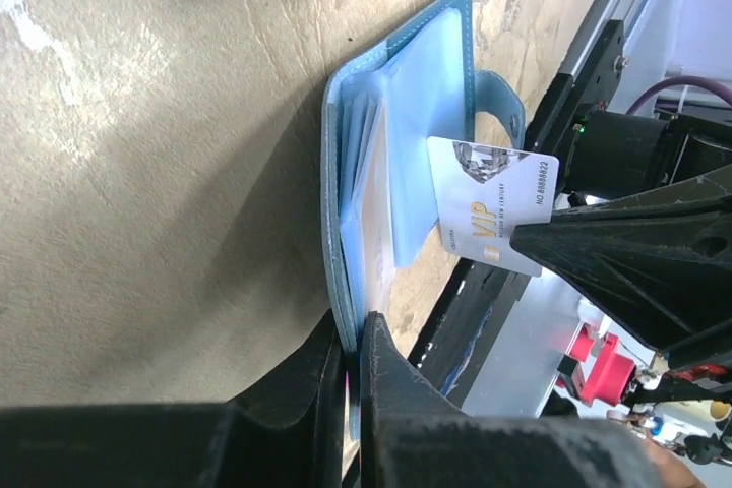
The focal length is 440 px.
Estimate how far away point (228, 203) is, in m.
0.130
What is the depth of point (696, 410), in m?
0.926
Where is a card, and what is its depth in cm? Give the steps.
Location: (494, 182)
Edge pixels: (436, 198), (550, 216)
Apparent span = sqrt((550 - 436)^2 + (216 - 198)^2) = 115 px
Actual span ≈ 5.2 cm
Depth = focal length * actual span / apparent span = 440 * 5.2 / 115 = 19.9 cm
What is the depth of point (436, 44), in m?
0.167
